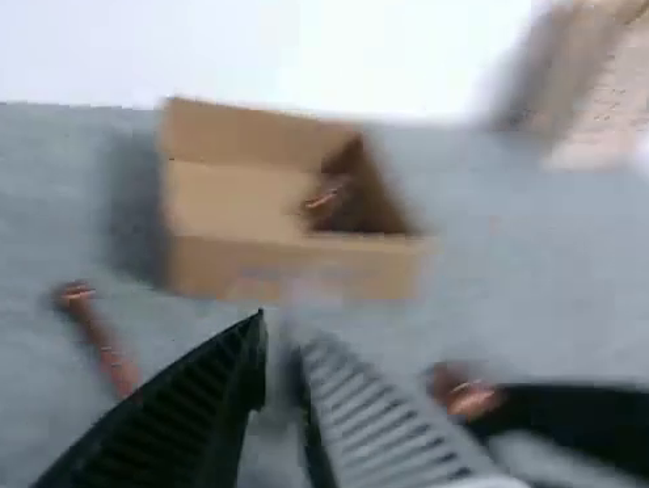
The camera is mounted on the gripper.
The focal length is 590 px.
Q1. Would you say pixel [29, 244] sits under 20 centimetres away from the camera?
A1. no

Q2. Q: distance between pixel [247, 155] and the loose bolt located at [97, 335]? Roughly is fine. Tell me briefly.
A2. Roughly 20 centimetres.

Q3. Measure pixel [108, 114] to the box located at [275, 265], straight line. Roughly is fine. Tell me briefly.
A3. About 22 centimetres.

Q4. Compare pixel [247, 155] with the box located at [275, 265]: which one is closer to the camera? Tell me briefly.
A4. the box located at [275, 265]

